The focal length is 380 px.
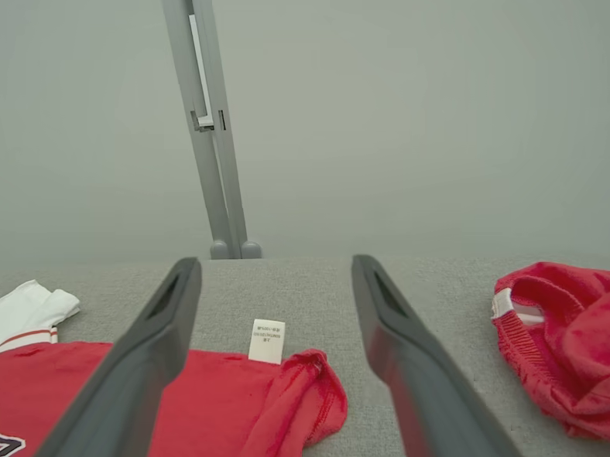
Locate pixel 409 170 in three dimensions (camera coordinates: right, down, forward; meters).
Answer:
(0.182, -0.102, 0.698)

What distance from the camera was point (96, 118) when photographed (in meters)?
0.68

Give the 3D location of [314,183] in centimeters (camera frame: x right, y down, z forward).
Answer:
(1.7, -8.3, 71.5)

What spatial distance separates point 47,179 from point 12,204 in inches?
4.78

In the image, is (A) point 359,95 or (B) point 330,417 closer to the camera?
(B) point 330,417

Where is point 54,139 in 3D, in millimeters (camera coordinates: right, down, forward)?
(-494, -177, 704)

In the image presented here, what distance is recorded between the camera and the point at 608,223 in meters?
0.73

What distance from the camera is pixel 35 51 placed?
0.63m

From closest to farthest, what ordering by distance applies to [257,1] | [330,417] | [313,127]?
[330,417], [257,1], [313,127]

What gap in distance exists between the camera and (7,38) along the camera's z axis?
62.3 cm

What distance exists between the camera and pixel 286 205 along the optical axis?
0.74 metres

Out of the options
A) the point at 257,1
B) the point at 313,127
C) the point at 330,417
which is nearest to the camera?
the point at 330,417

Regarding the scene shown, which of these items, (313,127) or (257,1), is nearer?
(257,1)

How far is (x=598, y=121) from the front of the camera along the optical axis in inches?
25.83

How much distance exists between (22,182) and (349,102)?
68.8 centimetres

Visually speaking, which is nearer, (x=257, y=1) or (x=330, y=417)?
(x=330, y=417)

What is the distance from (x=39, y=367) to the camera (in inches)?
11.67

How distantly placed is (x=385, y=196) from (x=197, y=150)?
0.36 m

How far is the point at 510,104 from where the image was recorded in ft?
2.12

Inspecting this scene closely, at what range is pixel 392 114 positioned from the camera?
2.152 feet

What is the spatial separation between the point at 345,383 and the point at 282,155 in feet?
1.59

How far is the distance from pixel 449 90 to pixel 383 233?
10.65 inches

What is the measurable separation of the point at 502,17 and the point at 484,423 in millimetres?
684
